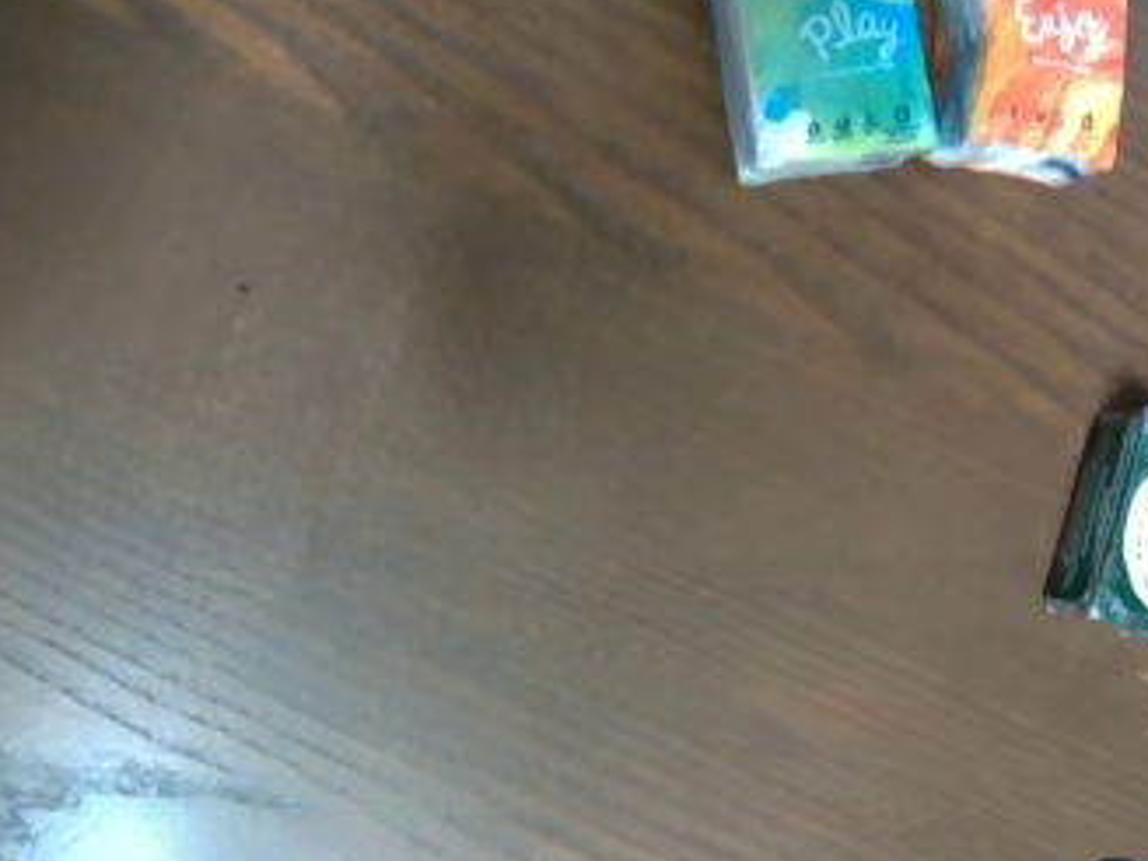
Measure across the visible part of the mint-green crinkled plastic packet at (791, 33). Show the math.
Physical size ≈ 5.3 cm
Edges: (718, 43), (919, 17)
Apparent size = √((919 - 718)² + (43 - 17)²) = 203 px
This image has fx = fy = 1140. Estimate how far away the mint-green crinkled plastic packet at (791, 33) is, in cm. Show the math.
Depth = focal length · physical size / apparent size = 1140 · 5.3 / 203 = 29.8 cm
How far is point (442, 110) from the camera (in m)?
0.320
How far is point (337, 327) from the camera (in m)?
0.318
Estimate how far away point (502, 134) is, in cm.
32.2
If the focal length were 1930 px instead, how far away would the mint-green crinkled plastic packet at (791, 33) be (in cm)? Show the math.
Depth = focal length · physical size / apparent size = 1930 · 5.3 / 203 = 50.4 cm
